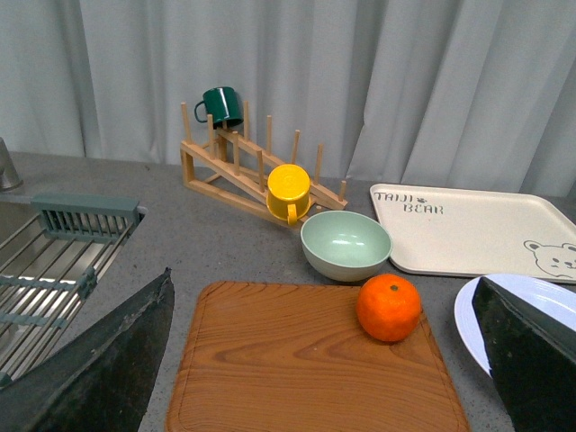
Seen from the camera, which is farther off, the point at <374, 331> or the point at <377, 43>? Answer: The point at <377, 43>
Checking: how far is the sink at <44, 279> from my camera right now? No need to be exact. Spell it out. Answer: Sixty centimetres
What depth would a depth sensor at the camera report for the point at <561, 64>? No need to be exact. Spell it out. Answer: Sixty-six centimetres
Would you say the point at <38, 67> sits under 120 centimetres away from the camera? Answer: Yes
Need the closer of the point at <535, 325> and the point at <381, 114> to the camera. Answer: The point at <535, 325>
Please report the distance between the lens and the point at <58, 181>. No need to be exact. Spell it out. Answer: Seventy-four centimetres
